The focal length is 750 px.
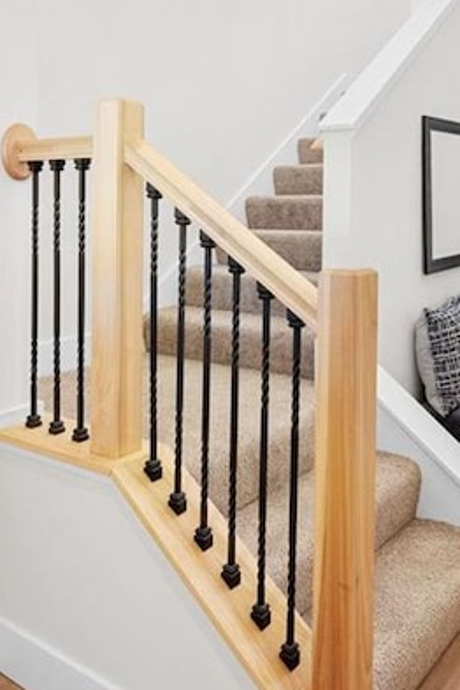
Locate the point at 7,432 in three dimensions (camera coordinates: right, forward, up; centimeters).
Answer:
(-59, 225, -21)

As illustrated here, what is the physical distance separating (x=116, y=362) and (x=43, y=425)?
0.44 m

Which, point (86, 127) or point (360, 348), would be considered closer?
point (360, 348)

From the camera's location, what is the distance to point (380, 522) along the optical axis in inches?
97.4

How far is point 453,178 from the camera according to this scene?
345 cm

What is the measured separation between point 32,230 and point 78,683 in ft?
3.82

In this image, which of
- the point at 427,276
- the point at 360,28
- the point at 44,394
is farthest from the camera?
the point at 360,28

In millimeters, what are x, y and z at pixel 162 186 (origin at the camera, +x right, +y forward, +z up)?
(-159, 1753, 375)

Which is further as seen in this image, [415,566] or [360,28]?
[360,28]

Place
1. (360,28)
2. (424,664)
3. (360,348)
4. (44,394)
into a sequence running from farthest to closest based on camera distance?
(360,28) → (44,394) → (424,664) → (360,348)

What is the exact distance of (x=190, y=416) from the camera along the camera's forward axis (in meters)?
2.50

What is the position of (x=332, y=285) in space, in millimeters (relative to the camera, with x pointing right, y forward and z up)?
(198, 1430, 117)

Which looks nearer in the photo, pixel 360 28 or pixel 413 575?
pixel 413 575

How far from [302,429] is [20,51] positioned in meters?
1.42

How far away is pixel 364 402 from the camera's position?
1.49 meters

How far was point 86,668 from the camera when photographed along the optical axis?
2183 mm

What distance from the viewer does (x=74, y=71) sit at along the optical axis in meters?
2.90

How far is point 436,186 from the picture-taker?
331cm

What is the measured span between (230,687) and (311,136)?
125 inches

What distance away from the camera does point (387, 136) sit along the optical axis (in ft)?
9.64

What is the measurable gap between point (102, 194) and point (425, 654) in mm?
1473

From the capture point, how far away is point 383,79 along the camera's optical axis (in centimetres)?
281

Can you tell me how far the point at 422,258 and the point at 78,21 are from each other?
5.85 feet
